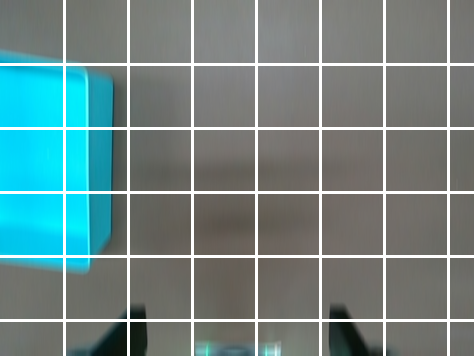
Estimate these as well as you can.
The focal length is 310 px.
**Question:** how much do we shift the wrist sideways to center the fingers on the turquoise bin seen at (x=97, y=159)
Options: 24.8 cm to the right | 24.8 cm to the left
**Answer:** 24.8 cm to the left

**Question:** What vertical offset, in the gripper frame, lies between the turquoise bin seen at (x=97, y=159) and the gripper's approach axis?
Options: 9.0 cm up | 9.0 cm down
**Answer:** 9.0 cm up

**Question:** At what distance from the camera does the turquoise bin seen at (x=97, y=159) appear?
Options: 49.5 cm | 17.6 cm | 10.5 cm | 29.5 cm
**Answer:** 49.5 cm

